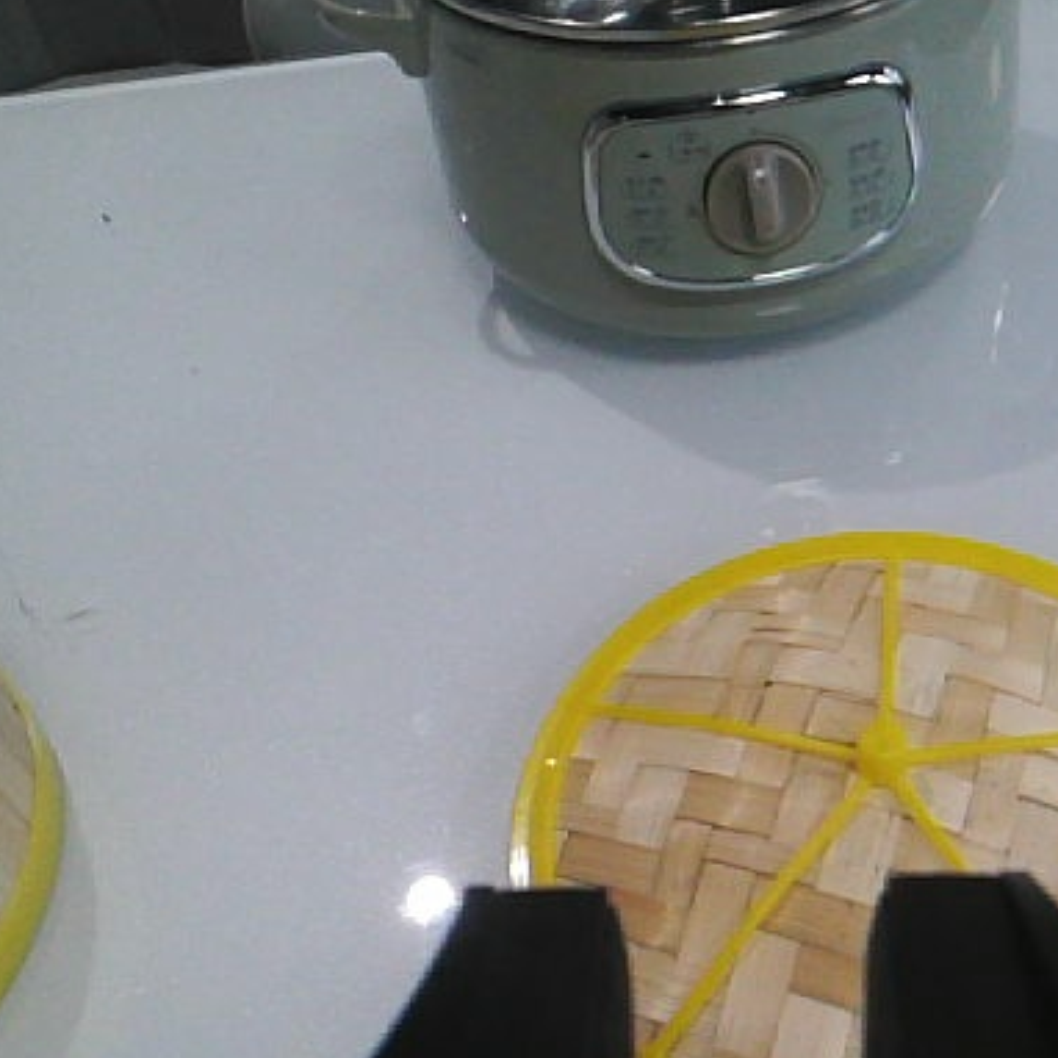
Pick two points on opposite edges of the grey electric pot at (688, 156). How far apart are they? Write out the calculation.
Real span ~ 22.2 cm
Opposite edges: (444, 157), (1006, 157)
Span in the image = 1006 - 444 = 562 px
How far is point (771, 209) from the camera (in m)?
0.48
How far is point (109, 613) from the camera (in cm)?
49.8
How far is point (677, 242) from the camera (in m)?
0.49
